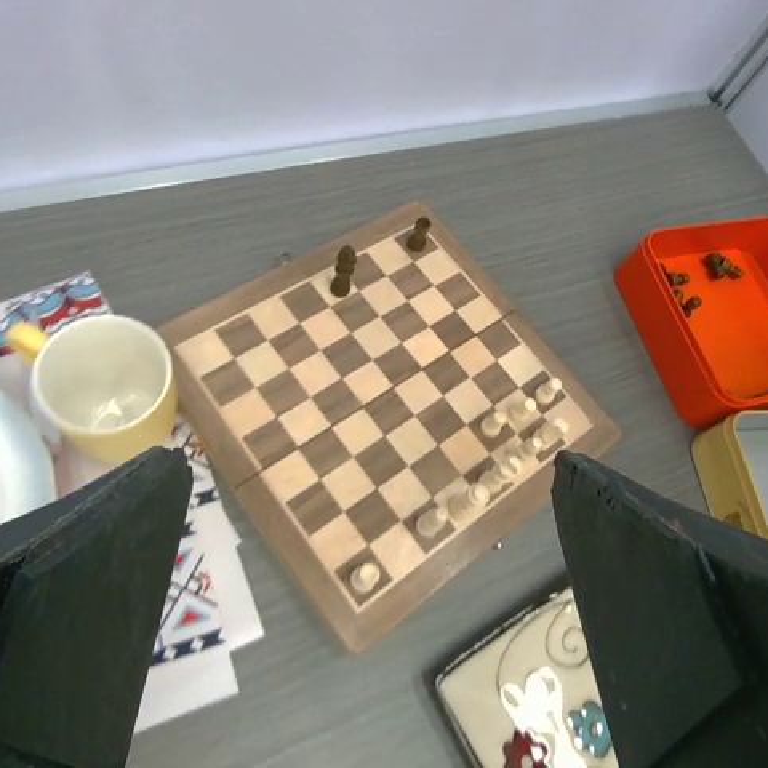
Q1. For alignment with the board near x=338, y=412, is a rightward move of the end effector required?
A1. No

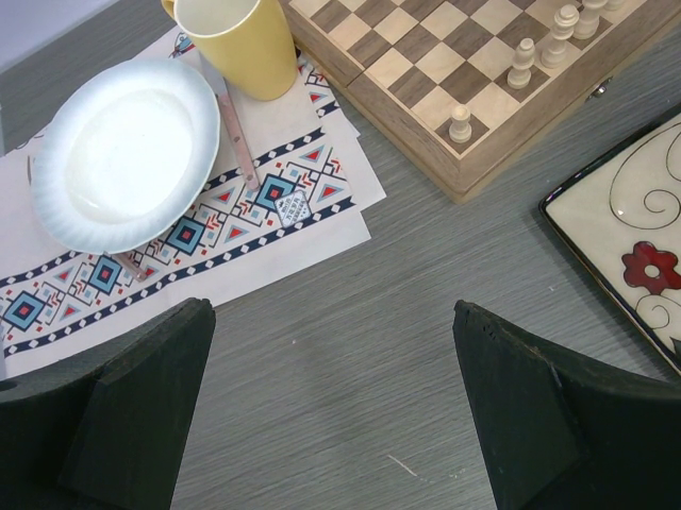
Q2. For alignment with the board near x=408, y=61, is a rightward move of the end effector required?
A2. Yes

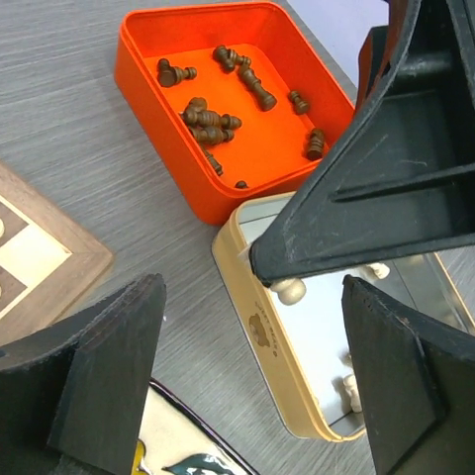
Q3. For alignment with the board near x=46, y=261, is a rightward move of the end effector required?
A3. No

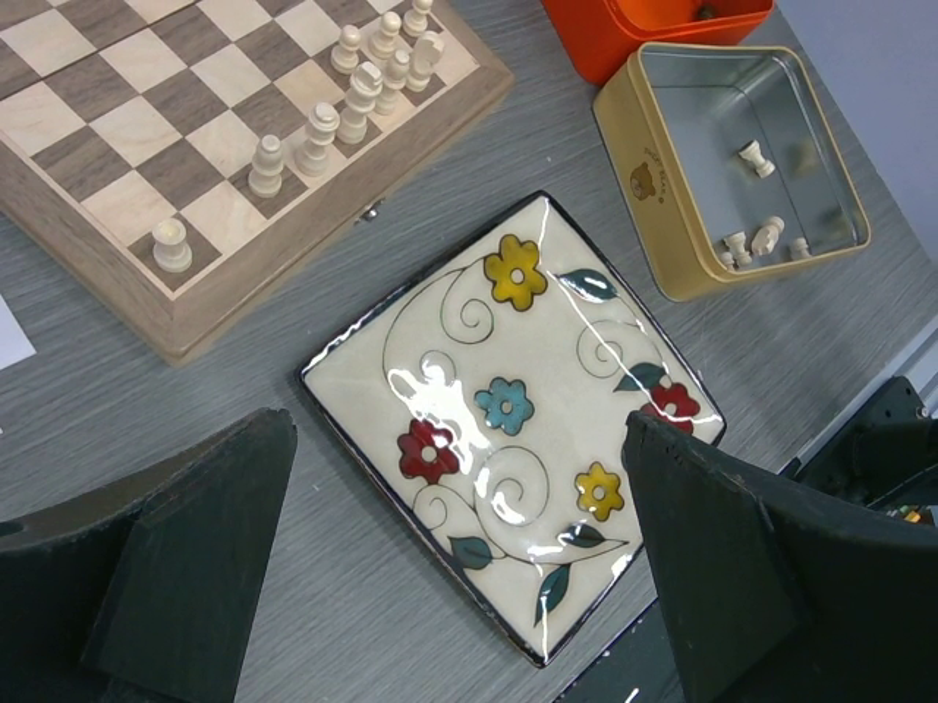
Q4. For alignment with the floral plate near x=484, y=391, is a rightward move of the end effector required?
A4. Yes

